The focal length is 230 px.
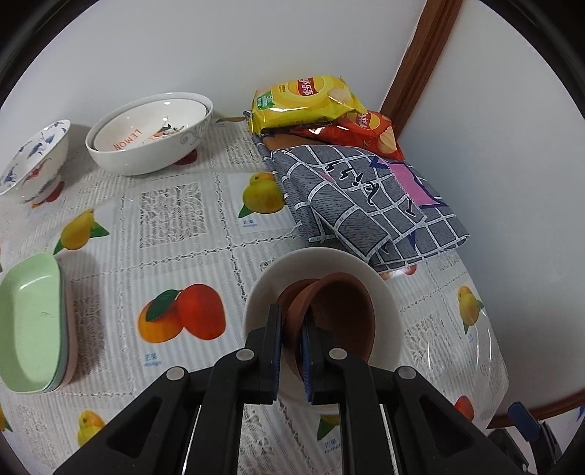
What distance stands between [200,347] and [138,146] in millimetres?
216

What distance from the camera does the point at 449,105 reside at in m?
0.32

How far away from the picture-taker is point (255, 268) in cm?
22.1

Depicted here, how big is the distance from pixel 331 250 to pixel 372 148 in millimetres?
263

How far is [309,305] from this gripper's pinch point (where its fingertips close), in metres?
0.02

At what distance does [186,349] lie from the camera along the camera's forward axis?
0.544 feet

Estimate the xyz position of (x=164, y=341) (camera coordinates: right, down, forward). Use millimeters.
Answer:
(-108, 76, 164)

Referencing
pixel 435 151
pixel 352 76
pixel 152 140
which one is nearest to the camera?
pixel 152 140

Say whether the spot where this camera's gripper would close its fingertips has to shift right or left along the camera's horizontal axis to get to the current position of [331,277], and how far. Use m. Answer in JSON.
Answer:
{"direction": "right", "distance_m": 0.023}

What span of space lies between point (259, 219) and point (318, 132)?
0.682 feet

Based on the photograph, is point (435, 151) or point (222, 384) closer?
point (222, 384)

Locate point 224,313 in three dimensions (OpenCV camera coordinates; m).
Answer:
(-0.057, 0.053, 0.191)

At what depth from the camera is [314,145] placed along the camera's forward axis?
0.28 metres

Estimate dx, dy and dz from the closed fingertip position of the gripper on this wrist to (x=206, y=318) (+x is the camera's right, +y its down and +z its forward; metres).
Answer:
(-0.073, 0.022, 0.053)

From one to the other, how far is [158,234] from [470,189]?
0.56 m

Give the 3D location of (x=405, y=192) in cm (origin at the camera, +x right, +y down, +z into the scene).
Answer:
(17.2, -9.2, 29.2)

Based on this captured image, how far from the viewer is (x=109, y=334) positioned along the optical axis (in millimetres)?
149

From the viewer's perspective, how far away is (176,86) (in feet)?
0.92

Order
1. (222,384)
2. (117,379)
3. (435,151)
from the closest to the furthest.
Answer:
(222,384)
(117,379)
(435,151)

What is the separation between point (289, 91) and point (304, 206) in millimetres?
223

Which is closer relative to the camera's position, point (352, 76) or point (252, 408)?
point (252, 408)

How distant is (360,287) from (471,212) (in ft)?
1.45

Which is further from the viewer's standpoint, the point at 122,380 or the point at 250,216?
the point at 250,216

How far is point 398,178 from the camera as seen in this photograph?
0.30 meters

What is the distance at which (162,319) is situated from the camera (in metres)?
0.17

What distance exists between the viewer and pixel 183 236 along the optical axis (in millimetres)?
220

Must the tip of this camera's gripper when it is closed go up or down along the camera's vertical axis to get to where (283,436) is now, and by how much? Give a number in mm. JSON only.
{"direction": "down", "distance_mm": 118}
